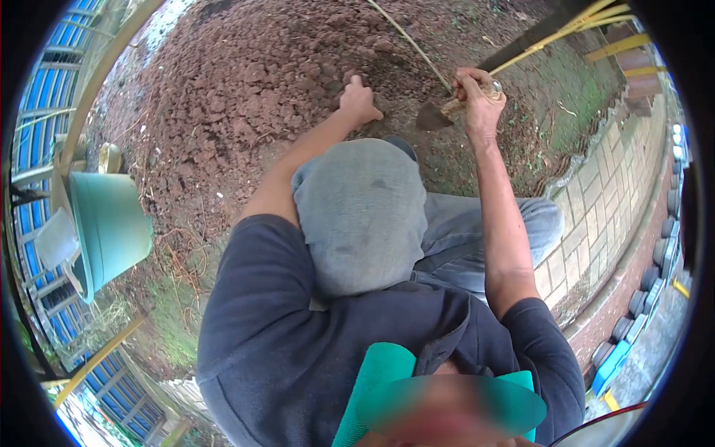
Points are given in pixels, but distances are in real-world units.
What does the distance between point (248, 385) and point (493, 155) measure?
0.381 m

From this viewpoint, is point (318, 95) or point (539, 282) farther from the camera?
point (539, 282)

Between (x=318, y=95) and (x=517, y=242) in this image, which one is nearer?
(x=517, y=242)

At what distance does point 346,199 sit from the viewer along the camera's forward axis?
16.0 centimetres

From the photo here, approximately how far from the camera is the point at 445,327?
0.189m

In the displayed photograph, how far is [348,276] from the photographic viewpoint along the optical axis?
0.663 ft

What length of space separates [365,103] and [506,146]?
395mm

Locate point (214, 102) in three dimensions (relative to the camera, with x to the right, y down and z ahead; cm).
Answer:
(-38.8, -33.5, 51.0)

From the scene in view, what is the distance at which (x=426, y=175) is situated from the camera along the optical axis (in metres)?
0.548

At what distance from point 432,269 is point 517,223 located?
199mm

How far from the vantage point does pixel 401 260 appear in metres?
0.215

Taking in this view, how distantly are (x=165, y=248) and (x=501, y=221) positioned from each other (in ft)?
3.442

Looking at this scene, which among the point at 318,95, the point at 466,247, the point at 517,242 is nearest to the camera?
the point at 517,242

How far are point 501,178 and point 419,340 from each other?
0.252 metres

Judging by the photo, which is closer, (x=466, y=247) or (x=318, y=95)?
(x=466, y=247)

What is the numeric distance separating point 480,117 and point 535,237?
252 mm

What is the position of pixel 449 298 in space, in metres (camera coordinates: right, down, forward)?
(0.113, 0.089, 0.229)

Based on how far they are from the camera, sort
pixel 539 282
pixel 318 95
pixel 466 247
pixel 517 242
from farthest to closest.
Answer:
pixel 539 282 → pixel 318 95 → pixel 466 247 → pixel 517 242

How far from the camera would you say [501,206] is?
28.0 cm

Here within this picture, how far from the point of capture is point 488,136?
0.278 meters

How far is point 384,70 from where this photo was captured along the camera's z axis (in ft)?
1.703

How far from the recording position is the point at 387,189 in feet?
0.527

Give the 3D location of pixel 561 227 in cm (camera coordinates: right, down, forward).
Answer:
(44.2, 1.7, 32.1)
